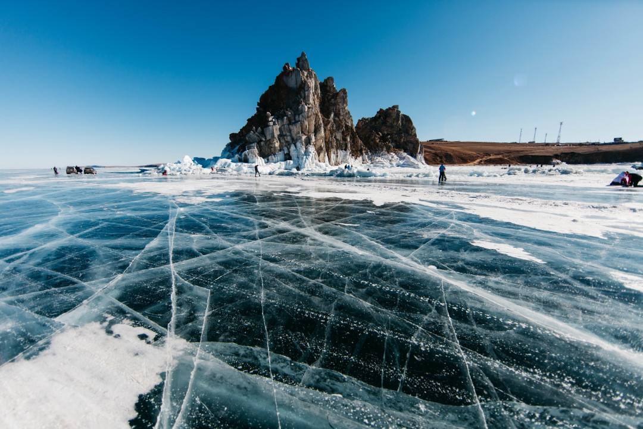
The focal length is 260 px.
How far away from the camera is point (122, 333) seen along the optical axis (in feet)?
7.23

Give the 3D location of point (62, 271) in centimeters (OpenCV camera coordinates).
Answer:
(-353, 78, 350)

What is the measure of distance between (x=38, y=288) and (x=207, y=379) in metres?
2.87

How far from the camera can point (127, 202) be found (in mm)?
9570

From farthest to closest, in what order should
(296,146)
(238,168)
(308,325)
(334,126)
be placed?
(334,126) → (296,146) → (238,168) → (308,325)

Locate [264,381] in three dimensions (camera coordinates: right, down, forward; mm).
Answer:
(-387, 1120, 1725)

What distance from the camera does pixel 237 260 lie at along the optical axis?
151 inches

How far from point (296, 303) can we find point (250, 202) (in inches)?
292

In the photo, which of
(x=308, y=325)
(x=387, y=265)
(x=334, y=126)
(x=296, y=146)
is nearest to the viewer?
(x=308, y=325)

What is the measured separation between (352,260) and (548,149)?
336 ft

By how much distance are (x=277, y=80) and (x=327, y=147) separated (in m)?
18.0

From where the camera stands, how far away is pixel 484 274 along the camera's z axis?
3.32 meters

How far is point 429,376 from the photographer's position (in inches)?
69.9

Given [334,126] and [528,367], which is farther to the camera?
[334,126]

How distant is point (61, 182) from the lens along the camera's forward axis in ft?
66.6

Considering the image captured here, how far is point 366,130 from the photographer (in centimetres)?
6950

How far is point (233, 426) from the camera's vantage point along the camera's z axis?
1437mm

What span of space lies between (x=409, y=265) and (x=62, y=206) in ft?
37.8

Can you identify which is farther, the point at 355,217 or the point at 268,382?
the point at 355,217

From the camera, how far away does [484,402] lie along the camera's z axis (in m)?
1.58

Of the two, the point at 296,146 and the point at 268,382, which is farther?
the point at 296,146

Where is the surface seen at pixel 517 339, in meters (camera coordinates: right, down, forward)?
(1.64, 1.04, 2.14)

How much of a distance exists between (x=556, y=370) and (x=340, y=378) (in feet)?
5.10
